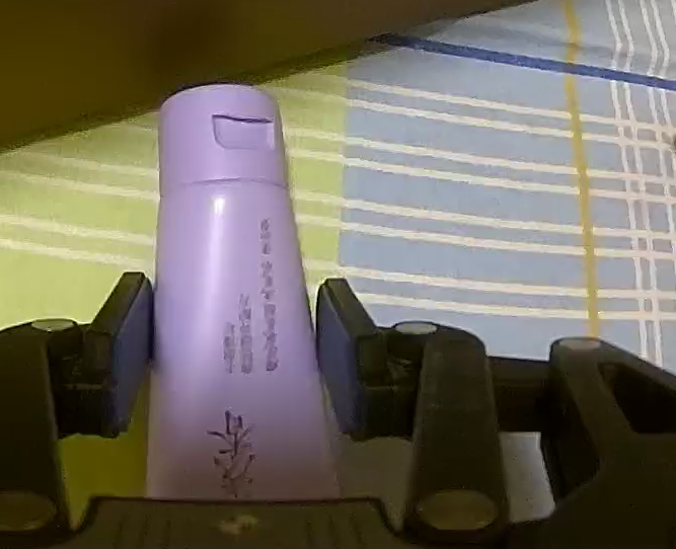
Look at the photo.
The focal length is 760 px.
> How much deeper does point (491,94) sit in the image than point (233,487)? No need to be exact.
around 0.08 metres
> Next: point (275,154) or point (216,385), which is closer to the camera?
point (216,385)
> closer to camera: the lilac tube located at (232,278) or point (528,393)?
point (528,393)
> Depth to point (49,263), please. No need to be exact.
around 0.17 metres
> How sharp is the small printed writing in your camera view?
The small writing is blurry and can't be read clearly.
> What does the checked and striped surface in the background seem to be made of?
It seems to be made of woven fabric, like a bedsheet or tablecloth.
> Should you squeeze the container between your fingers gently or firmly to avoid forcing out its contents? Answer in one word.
Gently
